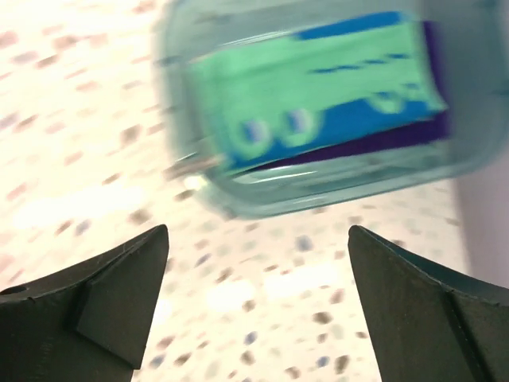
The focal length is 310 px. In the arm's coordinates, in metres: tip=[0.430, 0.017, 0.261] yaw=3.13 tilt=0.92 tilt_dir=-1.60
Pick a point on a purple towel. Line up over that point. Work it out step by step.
Purple towel: pixel (374, 146)
Where the gripper would land: (254, 218)
Gap right in the image ≈ 0.146 m
Gap up in the image ≈ 0.090 m
Image right, in the arm's axes = (cos(yaw), sin(yaw)) = (cos(3.13), sin(3.13)) = (-1.000, 0.012)
Image up, in the arm's axes = (-sin(yaw), cos(yaw)) = (-0.012, -1.000)
Move = gap right * image right + gap up * image up = 0.146 * (-1.000, 0.012) + 0.090 * (-0.012, -1.000) = (-0.147, -0.088) m
New position = tip + move = (0.430, 0.017) + (-0.147, -0.088) = (0.283, -0.071) m
Distance to move = sqrt((-0.147)^2 + (-0.088)^2) = 0.171 m
Lined up before the move (within 0.02 m)? 0.171 >= 0.02, so no
